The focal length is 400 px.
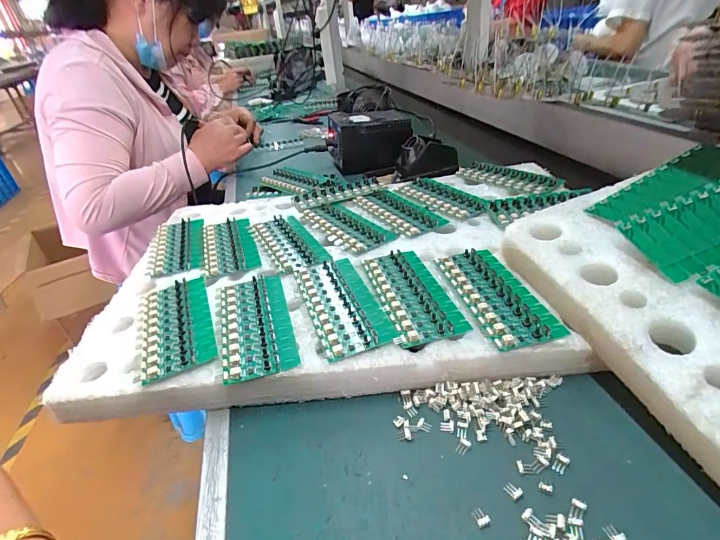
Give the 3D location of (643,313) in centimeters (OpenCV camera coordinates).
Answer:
(20.6, 3.1, 29.7)

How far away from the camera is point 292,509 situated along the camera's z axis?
0.265 m

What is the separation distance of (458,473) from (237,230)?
0.393 metres

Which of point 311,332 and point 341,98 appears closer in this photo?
point 311,332

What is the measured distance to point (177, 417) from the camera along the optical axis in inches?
46.34

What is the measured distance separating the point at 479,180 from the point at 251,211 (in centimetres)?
33.8

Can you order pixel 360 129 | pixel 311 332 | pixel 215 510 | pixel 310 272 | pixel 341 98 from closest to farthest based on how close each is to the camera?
pixel 215 510 → pixel 311 332 → pixel 310 272 → pixel 360 129 → pixel 341 98

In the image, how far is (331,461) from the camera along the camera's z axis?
11.38 inches

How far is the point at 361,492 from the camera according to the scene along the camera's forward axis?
0.269 metres

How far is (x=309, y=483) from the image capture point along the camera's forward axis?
0.278 metres

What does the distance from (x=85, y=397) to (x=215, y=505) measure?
0.145m

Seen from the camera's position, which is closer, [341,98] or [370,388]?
[370,388]

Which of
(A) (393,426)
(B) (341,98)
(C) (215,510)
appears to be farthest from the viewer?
(B) (341,98)

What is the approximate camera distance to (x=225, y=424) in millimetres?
321

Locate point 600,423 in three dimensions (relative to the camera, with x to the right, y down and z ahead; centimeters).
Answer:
(17.7, 11.3, 29.9)

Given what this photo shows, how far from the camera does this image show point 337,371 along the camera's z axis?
31.7 cm

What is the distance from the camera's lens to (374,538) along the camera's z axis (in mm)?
245

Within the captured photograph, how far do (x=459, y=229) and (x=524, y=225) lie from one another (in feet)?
0.302

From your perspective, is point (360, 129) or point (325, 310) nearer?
point (325, 310)

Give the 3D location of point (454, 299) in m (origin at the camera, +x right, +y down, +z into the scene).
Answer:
(0.088, 0.027, 0.376)

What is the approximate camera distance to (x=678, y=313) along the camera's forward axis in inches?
11.46

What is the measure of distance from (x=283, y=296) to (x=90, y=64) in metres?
0.612

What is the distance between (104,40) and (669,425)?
100.3cm
